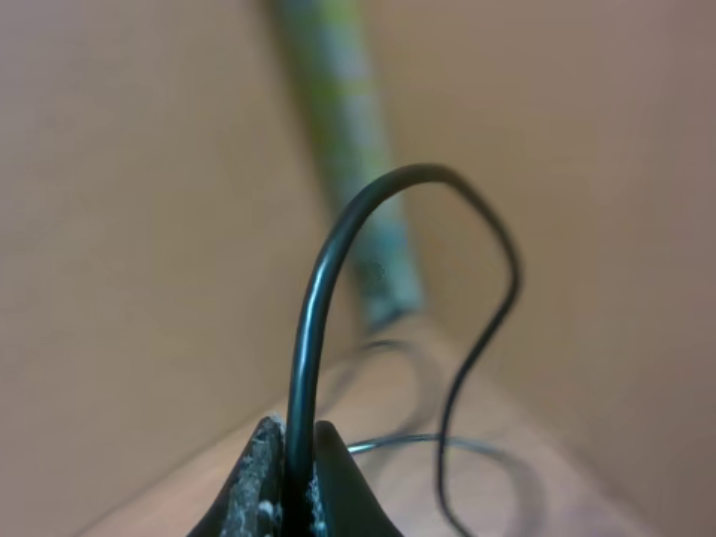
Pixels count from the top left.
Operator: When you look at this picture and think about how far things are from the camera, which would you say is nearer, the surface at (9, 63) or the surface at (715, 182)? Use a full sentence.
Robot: Of the two, the surface at (9, 63) and the surface at (715, 182), the one nearest the camera is the surface at (715, 182).
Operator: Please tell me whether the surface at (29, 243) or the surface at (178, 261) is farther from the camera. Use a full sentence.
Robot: Looking at the surface at (29, 243) and the surface at (178, 261), the one further back is the surface at (178, 261).
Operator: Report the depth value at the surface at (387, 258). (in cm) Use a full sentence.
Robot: The camera sees the surface at (387, 258) at a depth of 51.0 cm.
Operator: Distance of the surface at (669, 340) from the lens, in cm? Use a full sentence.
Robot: The z-distance from the camera to the surface at (669, 340) is 28.1 cm.
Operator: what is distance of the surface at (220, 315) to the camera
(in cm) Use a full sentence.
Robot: The camera is separated from the surface at (220, 315) by 42.2 cm.
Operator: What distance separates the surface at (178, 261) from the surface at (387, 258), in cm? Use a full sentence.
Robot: Measured in 3D, the distance from the surface at (178, 261) to the surface at (387, 258) is 22.1 cm.
